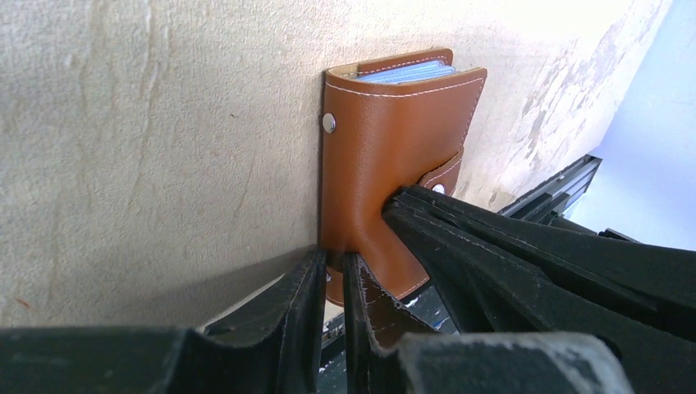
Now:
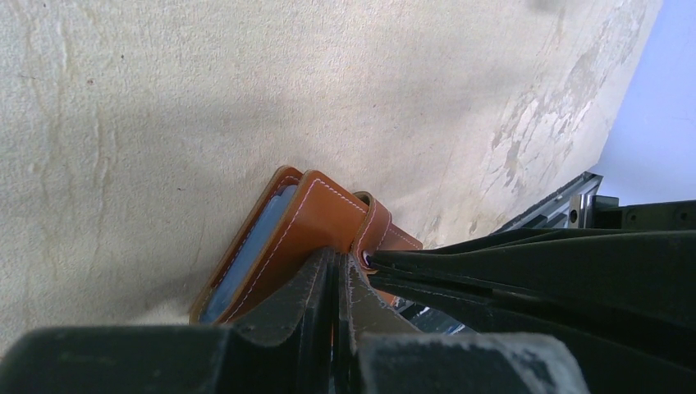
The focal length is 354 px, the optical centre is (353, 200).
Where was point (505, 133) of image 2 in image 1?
[535, 100]
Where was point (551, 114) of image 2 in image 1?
[575, 86]
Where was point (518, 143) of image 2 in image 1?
[544, 113]
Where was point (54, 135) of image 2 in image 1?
[98, 21]
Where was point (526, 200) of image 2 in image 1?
[539, 175]
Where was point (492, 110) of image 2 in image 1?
[530, 72]
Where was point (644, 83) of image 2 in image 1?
[654, 65]
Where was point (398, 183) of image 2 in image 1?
hidden
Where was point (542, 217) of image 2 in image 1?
[548, 195]
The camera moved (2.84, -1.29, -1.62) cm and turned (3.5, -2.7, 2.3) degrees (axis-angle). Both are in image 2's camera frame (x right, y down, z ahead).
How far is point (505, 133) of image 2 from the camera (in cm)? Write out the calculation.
Match in image 1: (535, 100)
Lens distortion: small
Corrected for the turn = (535, 100) rotated by (-3.5, 2.7, -2.3) degrees = (550, 113)
Parallax in x = 550 − 505 = 45 px
Pixels from centre = 550 − 353 = 197 px
Depth = (focal length × move right − pixels from centre × move ahead) / parallax = (354 × 2.84 − 197 × (-1.62)) / 45 = (1005.36 − (-319.14)) / 45 = 1324.5 / 45 = 29.4 cm
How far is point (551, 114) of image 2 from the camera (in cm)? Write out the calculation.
Match in image 1: (575, 86)
Lens distortion: small
Corrected for the turn = (575, 86) rotated by (-3.5, 2.7, -2.3) degrees = (590, 97)
Parallax in x = 590 − 551 = 39 px
Pixels from centre = 590 − 353 = 237 px
Depth = (focal length × move right − pixels from centre × move ahead) / parallax = (354 × 2.84 − 237 × (-1.62)) / 39 = (1005.36 − (-383.94)) / 39 = 1389.3 / 39 = 35.6 cm
